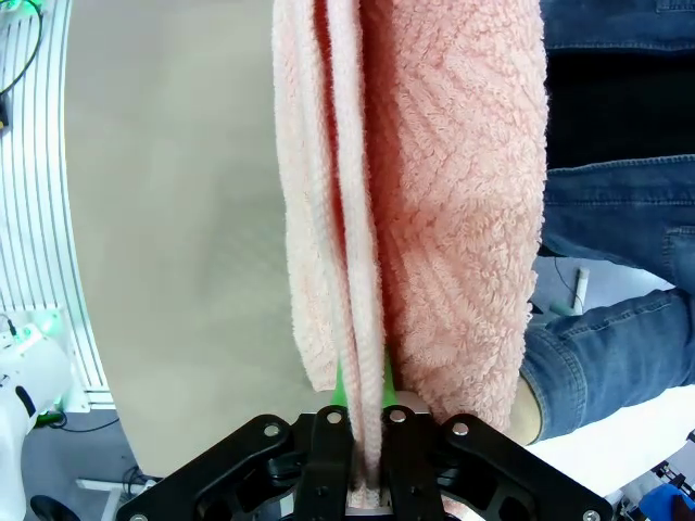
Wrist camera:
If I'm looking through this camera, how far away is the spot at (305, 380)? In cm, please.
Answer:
60.7cm.
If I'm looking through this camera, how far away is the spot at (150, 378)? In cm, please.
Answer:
55.5cm.
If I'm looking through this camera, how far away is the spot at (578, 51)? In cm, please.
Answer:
34.0cm.
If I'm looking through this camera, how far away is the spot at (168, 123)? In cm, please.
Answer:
46.7cm.
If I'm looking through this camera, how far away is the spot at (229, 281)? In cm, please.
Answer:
54.1cm.
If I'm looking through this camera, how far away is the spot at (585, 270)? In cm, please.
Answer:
176.6cm.
